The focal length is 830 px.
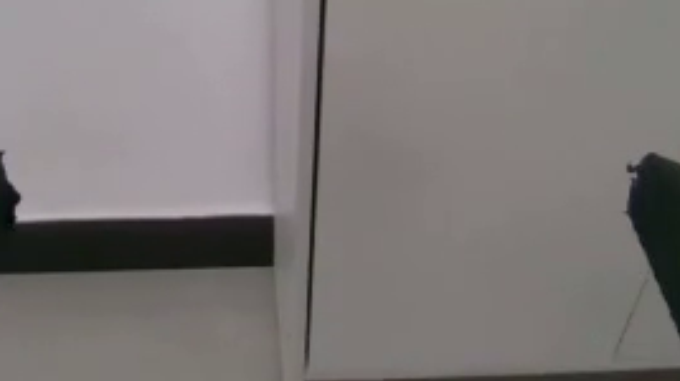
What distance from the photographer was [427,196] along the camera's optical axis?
1.683 ft

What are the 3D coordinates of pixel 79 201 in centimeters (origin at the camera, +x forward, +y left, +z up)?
(77.3, 25.3, -1.1)

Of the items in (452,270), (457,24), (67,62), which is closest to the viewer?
(457,24)

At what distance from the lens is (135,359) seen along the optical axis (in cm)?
75.6

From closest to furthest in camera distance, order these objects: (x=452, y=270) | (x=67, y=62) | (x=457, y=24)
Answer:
(x=457, y=24)
(x=452, y=270)
(x=67, y=62)

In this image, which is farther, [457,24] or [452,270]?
[452,270]

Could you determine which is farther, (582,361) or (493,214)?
(582,361)

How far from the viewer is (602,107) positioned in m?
0.489

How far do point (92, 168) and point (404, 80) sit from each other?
15.92 inches

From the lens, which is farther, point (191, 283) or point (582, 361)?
point (191, 283)

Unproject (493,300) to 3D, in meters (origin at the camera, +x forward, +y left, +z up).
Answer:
(0.584, -0.105, -0.077)

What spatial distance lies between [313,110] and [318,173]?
47 millimetres

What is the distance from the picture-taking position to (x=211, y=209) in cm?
80.0

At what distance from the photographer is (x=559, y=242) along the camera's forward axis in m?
0.557

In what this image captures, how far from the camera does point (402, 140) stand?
0.480 metres

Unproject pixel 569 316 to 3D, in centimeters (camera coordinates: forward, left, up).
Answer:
(61.0, -16.4, -9.1)

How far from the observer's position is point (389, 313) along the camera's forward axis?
1.895ft

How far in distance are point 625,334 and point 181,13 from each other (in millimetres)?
431

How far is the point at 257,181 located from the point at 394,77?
0.359m

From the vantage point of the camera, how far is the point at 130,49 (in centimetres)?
68.8

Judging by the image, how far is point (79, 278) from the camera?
2.670ft

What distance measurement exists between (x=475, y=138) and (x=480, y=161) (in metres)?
0.018

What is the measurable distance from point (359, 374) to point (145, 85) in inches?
12.18
